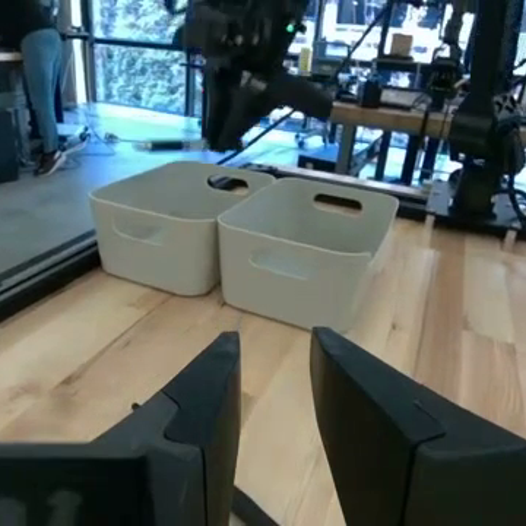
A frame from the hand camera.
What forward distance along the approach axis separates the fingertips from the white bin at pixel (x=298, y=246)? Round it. 11 in from the fingertips.
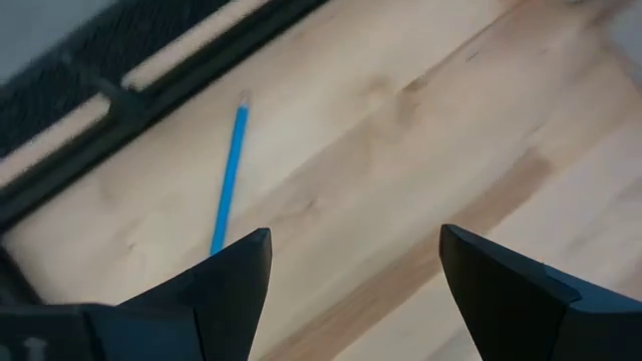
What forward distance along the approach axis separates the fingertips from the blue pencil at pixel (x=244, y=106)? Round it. 6 in from the fingertips.
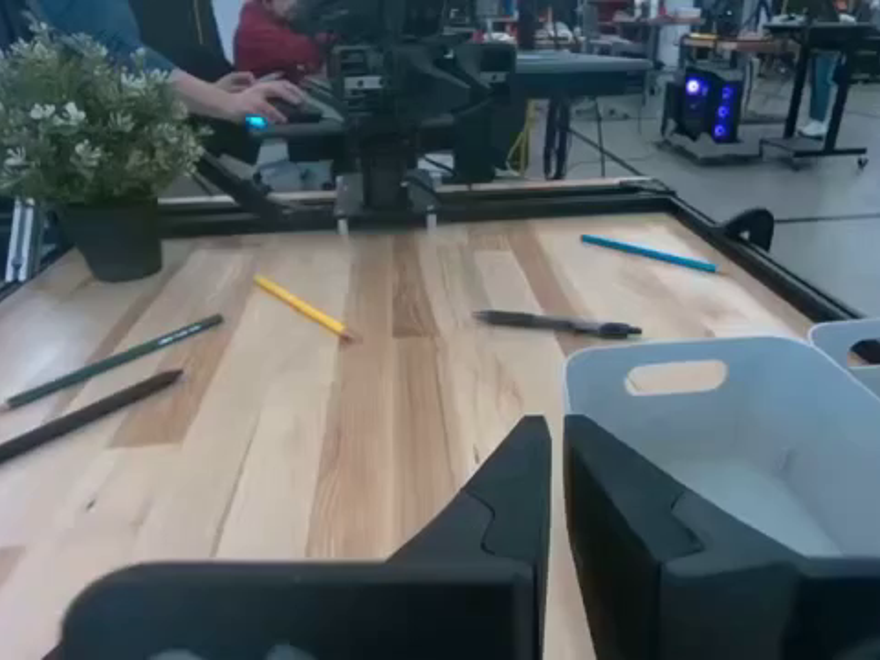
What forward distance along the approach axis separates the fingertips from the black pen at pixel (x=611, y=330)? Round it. 14 in from the fingertips.
